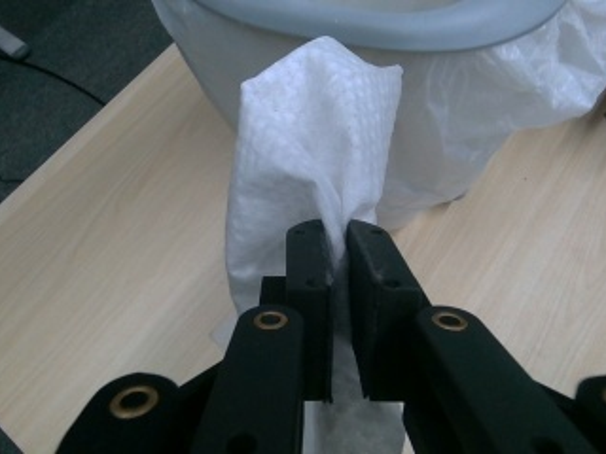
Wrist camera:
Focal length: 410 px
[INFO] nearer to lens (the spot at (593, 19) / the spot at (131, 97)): the spot at (593, 19)
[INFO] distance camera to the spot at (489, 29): 0.174 m
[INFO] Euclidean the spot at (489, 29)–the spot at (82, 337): 0.393 m
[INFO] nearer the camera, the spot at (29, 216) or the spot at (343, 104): the spot at (343, 104)
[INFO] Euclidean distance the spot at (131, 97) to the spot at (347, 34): 0.385 m
